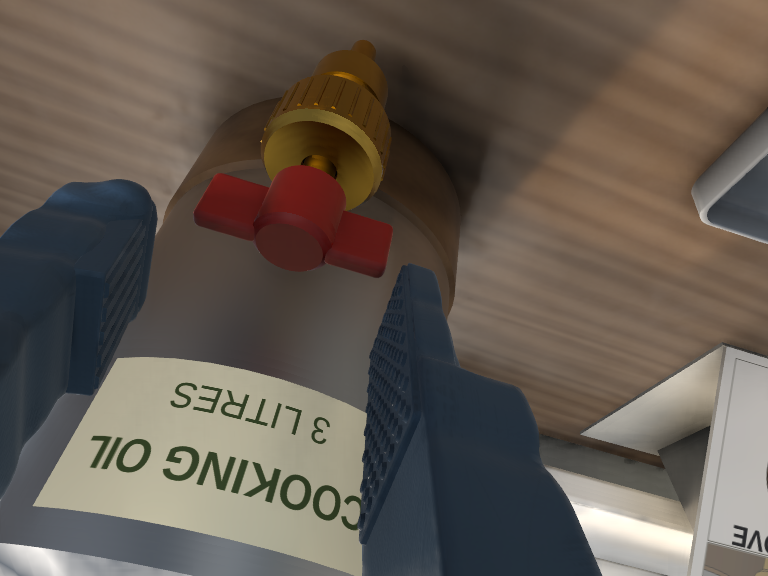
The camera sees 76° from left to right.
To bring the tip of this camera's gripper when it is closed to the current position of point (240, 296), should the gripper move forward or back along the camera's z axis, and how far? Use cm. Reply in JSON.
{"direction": "forward", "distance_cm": 4.0}

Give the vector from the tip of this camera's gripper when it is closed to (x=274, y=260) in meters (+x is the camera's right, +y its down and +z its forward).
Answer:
(-0.030, -0.014, -0.010)

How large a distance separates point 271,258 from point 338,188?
0.027 meters

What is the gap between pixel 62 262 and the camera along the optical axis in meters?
0.085

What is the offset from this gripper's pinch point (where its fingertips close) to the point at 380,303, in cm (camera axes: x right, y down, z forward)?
(-0.1, 0.0, 6.2)

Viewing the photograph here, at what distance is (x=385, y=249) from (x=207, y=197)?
49 millimetres

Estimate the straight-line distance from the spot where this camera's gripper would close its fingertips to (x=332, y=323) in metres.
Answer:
0.048

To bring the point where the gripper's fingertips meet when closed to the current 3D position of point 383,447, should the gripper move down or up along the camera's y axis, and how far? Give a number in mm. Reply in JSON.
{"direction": "down", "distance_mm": 22}

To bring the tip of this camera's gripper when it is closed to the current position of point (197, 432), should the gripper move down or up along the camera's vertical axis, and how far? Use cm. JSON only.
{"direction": "down", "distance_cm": 3.8}

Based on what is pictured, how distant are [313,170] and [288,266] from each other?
0.088 ft

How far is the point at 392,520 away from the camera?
0.076 meters

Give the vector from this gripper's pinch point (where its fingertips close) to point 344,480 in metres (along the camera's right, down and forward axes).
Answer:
(-0.013, 0.056, 0.016)

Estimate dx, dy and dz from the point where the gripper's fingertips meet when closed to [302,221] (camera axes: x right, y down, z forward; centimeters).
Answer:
(-2.0, -2.3, -2.1)

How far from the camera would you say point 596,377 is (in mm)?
436

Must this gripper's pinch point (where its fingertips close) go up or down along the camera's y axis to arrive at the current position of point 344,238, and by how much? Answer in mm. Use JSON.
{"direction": "up", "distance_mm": 20}

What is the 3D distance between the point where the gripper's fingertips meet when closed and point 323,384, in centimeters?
4.5

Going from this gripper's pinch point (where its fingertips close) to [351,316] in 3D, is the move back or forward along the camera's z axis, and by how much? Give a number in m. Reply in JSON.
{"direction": "forward", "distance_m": 0.049}

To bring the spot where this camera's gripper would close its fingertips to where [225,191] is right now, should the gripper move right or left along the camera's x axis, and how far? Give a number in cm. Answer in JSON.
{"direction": "left", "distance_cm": 4.2}

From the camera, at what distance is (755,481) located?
358 millimetres

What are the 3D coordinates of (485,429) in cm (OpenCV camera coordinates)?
(1.6, 2.2, 7.6)
